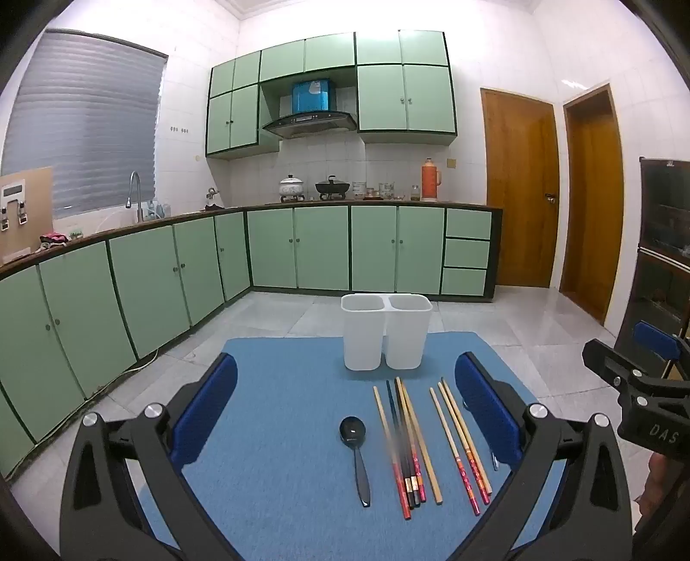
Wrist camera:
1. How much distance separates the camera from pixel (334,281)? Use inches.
86.3 in from the camera.
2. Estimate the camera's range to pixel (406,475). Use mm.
The camera is 239 mm from pixel (406,475).
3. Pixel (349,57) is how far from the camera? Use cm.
The depth is 162.8 cm.
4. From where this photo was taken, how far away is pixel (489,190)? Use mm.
Estimated at 2171 mm.
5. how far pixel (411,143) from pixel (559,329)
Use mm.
2026 mm or so.
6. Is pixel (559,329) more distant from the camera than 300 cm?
No
